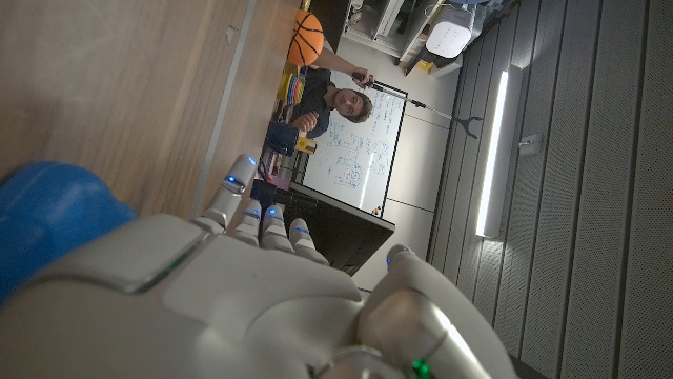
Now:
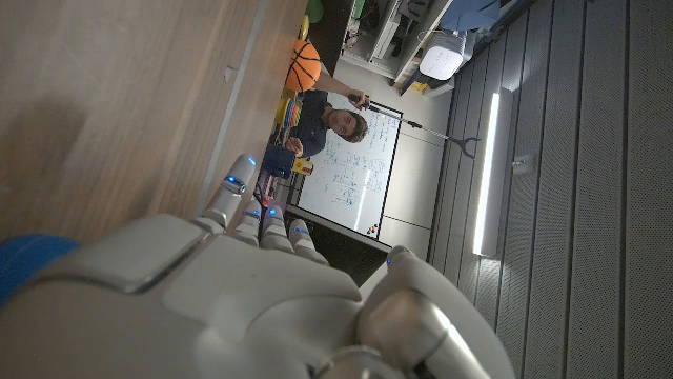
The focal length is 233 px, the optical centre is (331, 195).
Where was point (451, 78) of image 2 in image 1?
[459, 56]
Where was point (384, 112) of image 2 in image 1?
[388, 91]
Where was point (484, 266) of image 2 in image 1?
[486, 247]
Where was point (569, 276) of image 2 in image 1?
[571, 256]
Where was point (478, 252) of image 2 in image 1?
[481, 233]
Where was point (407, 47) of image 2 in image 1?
[413, 24]
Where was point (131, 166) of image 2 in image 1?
[139, 116]
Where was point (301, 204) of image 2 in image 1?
[305, 183]
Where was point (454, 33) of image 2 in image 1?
[463, 6]
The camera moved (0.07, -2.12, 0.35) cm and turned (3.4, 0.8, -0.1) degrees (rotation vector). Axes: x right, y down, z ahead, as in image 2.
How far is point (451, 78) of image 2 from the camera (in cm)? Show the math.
Same point in image 1: (459, 56)
Lens distortion: small, but non-square pixels can throw off triangulation
Depth ≈ 258.3 cm
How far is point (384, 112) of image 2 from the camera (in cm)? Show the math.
Same point in image 1: (388, 91)
Lens distortion: small, but non-square pixels can throw off triangulation
Depth ≈ 220.6 cm
